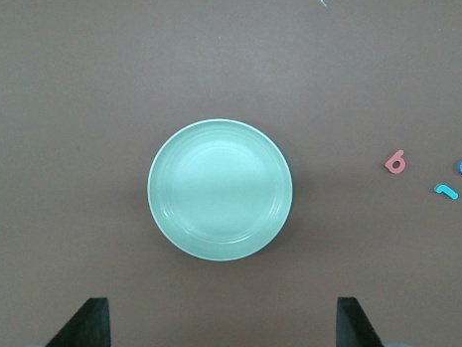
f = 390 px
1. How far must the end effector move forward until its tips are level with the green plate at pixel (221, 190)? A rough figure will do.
Close to 15 inches.
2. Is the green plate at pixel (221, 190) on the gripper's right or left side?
The answer is left.
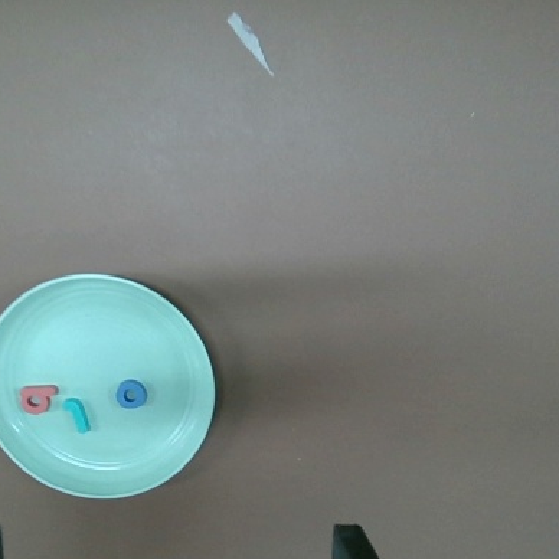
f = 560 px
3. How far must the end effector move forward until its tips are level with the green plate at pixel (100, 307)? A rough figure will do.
Close to 12 inches.
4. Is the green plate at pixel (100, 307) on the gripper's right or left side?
The answer is left.
